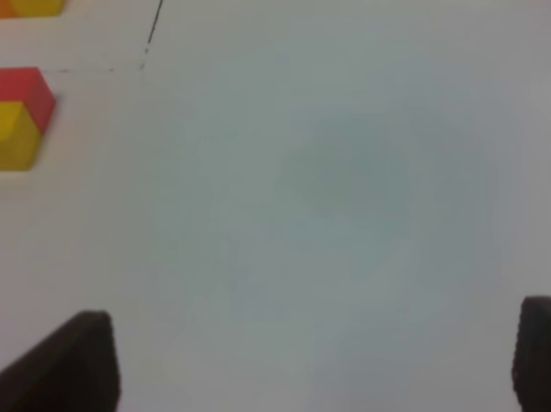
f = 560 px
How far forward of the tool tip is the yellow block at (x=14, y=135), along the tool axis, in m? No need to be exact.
0.33
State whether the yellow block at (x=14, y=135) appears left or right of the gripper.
left
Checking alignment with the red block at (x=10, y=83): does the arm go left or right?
left
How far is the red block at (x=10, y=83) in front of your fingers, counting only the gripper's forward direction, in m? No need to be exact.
0.37
